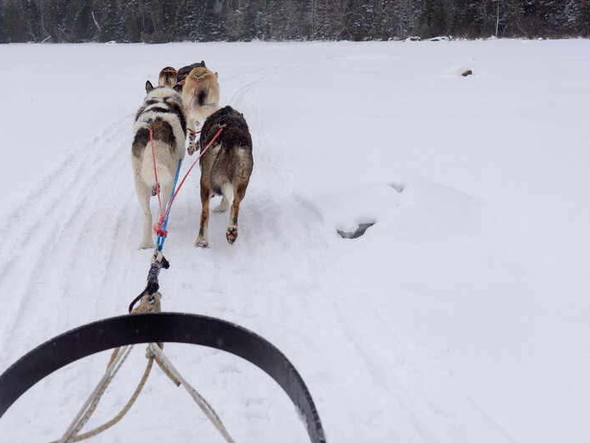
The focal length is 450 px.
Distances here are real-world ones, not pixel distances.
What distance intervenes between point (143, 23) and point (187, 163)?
56.2m

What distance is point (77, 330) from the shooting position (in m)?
1.45

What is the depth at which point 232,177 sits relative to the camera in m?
4.17

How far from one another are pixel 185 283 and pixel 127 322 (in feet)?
6.02

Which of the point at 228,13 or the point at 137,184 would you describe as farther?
the point at 228,13

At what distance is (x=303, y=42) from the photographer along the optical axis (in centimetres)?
4725

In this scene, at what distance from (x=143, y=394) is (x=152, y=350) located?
0.59 m

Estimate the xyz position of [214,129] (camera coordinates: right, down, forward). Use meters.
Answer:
(-0.84, -0.95, 4.58)

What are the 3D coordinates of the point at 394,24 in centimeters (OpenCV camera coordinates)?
(1060, -2148, 5099)

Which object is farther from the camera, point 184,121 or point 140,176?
point 184,121

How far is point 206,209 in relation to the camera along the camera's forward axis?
406cm

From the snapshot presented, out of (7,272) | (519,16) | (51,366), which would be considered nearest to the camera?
(51,366)

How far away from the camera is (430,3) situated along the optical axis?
47.6 metres

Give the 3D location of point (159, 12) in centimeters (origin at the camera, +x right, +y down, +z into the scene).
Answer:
(-1667, -2563, 5344)

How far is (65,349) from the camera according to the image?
1459mm

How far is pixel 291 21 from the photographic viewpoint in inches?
2085

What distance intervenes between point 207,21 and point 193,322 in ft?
194

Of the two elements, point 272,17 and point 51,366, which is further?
point 272,17

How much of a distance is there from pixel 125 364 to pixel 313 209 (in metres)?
2.90

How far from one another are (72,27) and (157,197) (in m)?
63.5

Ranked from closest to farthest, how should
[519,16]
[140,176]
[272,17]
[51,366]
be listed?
[51,366] < [140,176] < [519,16] < [272,17]

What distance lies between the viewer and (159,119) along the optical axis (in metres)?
4.05

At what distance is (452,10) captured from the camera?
156 ft
